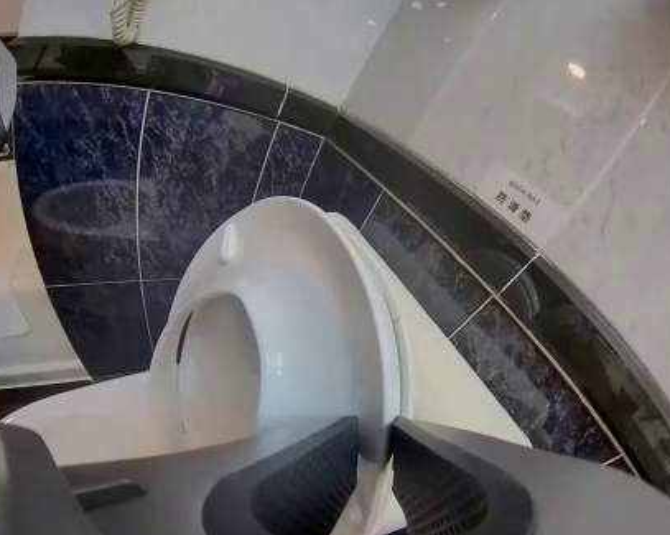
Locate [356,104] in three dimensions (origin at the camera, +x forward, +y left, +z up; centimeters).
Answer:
(43.6, -3.2, 31.1)

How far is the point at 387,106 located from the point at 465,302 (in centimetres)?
33.5

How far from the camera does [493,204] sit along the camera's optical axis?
9.56 inches

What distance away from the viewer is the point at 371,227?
40.2 centimetres

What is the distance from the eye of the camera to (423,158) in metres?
0.320

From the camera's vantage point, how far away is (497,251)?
236 mm

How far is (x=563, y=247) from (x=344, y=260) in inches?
8.74

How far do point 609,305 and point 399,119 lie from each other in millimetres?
371

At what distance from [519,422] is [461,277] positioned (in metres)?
0.189

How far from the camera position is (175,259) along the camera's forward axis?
54.4 cm

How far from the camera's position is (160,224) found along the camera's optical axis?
0.475m

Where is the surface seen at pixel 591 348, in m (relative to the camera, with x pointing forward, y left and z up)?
(0.151, -0.240, -0.072)

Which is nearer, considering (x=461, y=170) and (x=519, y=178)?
(x=519, y=178)

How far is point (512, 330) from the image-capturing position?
22.1cm

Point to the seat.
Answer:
(292, 308)

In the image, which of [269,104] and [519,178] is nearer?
[519,178]

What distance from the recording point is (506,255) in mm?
229

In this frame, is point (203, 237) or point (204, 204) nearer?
point (204, 204)
